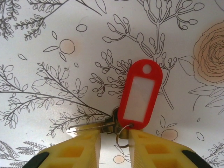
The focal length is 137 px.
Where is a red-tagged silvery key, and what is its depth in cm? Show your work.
Location: (140, 93)
Edges: (123, 90), (156, 99)
Size in the image = √((156 − 123)² + (99 − 90)²) = 34 px
True size ≈ 2.3 cm
Distance from the camera = focal length × true size ÷ size in the image = 137 × 2.3 ÷ 34 = 9.3 cm
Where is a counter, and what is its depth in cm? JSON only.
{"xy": [53, 35], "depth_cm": 7.9}
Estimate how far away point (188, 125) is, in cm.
10.0
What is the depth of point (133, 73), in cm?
8.6
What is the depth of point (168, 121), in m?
0.098
